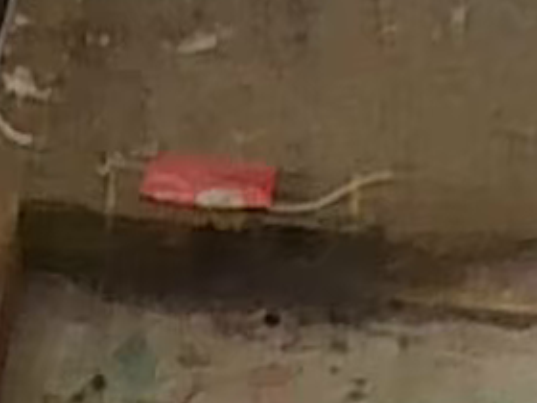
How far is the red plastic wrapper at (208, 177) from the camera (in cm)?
56.0
